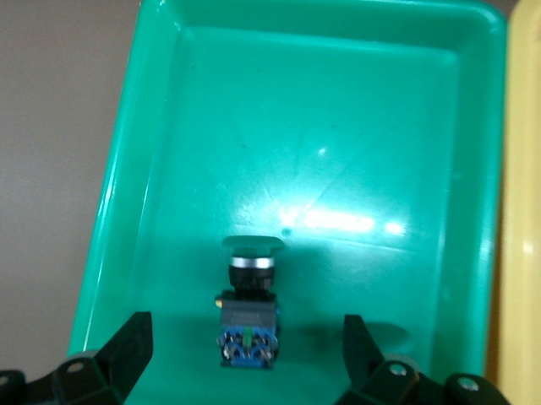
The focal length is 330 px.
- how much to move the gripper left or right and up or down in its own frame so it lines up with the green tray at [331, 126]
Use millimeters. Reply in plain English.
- Aligning the claw with the green tray at [331, 126] in the gripper frame takes 54 millimeters to the right and 106 millimeters up.
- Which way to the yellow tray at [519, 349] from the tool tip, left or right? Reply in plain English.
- Relative to my fingers, the yellow tray at [519, 349] is on my right.
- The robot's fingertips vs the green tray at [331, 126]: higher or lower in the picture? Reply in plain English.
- The robot's fingertips are lower in the picture.
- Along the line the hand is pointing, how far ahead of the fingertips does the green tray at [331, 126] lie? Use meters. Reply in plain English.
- Projected onto the approach axis, the distance from the fingertips to the green tray at [331, 126] comes to 0.08 meters.
